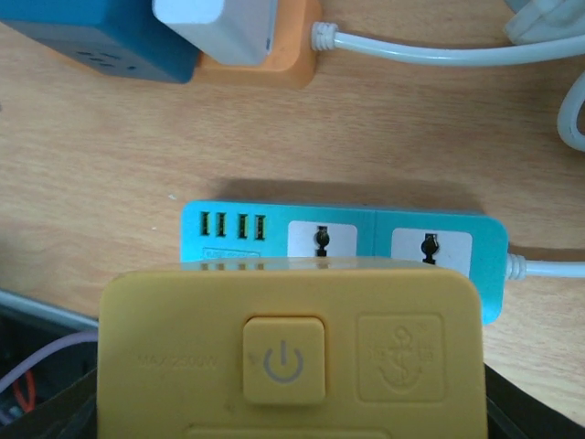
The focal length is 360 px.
The real-world distance between the spot at pixel (101, 180) and the spot at pixel (329, 198) is approximately 6.2 inches.
From where the picture was taken, the spot at pixel (436, 53) is about 6.5 inches away.
The camera sees the spot at pixel (268, 19) at a depth of 6.5 inches.
Looking at the spot at pixel (329, 198) and the spot at pixel (101, 180), the camera sits closer to the spot at pixel (329, 198).
